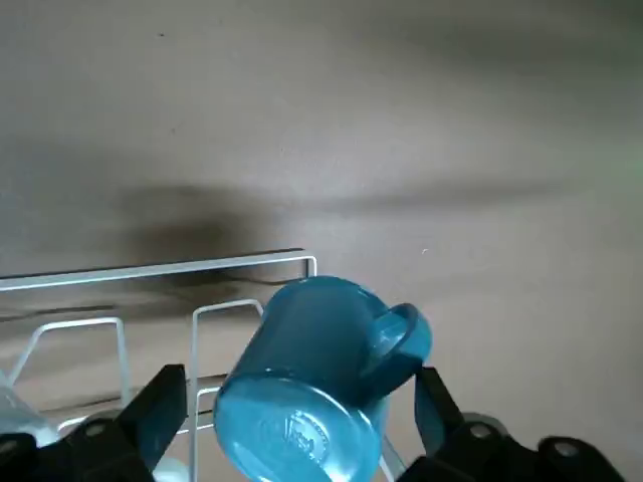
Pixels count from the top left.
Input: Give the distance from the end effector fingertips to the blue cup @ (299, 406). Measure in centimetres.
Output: 2.2
